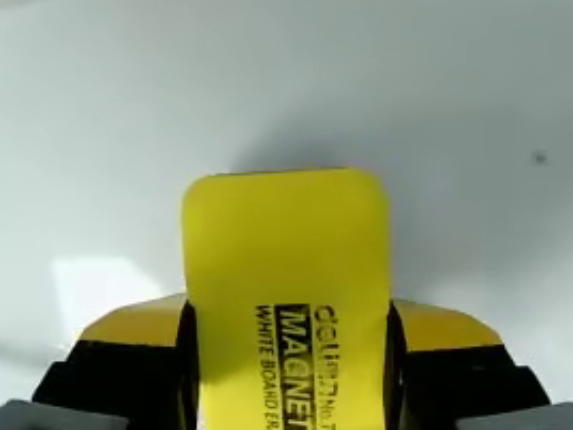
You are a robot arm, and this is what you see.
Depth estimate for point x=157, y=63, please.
0.139 meters
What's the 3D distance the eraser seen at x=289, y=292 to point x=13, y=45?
0.137 meters
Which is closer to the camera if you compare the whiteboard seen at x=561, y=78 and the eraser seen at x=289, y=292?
The eraser
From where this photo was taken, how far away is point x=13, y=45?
0.141 meters
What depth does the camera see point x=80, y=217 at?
0.147 meters
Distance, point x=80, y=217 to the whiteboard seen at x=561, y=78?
0.177 meters
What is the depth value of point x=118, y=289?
0.150 meters
